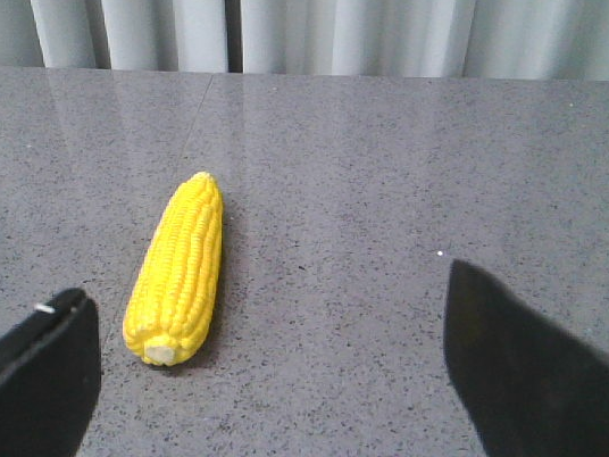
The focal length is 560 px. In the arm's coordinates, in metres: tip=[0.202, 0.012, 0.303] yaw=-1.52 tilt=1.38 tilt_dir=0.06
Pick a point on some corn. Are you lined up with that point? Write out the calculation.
Corn: pixel (170, 304)
Going straight down, the gripper lands: below the picture
Error right in the picture ≈ -0.066 m
Error up in the picture ≈ 0.155 m
Picture right, in the arm's axes = (cos(yaw), sin(yaw)) = (cos(-1.52), sin(-1.52)) = (0.051, -0.999)
Picture up, in the arm's axes = (-sin(yaw), cos(yaw)) = (0.999, 0.051)
Move = error right · picture right + error up · picture up = -0.066 · (0.051, -0.999) + 0.155 · (0.999, 0.051) = (0.151, 0.074) m
New position = tip + move = (0.202, 0.012) + (0.151, 0.074) = (0.353, 0.086) m
Length of the move = √(0.151² + 0.074²) = 0.168 m
Lined up (within 0.02 m)? 0.168 ≥ 0.02, so no
